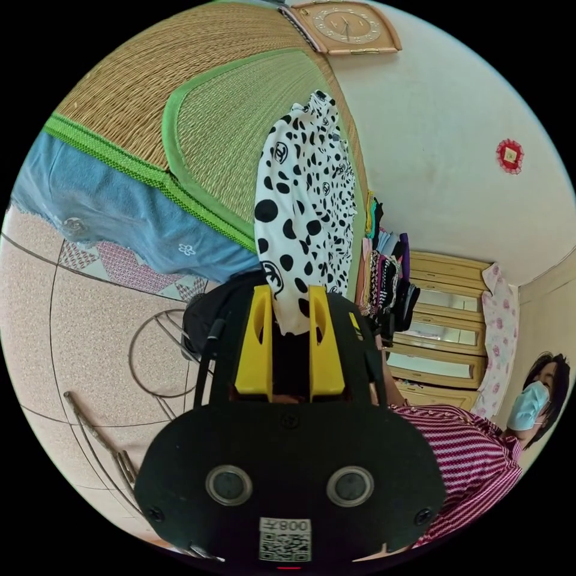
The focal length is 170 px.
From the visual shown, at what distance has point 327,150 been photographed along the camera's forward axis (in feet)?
1.31

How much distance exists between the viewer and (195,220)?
5.60 inches

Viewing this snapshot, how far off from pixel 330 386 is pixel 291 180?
0.28 m

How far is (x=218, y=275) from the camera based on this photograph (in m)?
0.30

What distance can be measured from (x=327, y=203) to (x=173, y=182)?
16.34 inches

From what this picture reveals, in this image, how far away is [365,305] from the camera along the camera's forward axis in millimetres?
988

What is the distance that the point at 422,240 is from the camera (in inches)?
61.77

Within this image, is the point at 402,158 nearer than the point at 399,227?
Yes

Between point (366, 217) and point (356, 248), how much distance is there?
45.3cm

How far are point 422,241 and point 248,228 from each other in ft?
7.10

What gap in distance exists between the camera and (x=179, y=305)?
651mm

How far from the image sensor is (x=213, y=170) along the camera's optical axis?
135 millimetres

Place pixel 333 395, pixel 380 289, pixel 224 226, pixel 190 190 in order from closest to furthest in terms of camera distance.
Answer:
pixel 333 395
pixel 190 190
pixel 224 226
pixel 380 289

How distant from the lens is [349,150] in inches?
23.91

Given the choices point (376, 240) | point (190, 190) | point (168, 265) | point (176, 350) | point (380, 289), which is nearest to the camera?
point (190, 190)

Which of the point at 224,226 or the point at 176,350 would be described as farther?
the point at 176,350

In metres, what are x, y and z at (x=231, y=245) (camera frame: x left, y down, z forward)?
(0.073, -0.057, 0.193)

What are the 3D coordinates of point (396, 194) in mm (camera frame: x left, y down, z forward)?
(-871, -813, 1104)

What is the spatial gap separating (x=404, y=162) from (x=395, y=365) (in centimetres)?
196.7

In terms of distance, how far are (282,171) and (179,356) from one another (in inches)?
33.28

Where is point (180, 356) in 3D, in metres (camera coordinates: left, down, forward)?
(0.535, 0.304, 0.679)

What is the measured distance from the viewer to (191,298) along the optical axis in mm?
688

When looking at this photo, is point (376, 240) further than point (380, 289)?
Yes
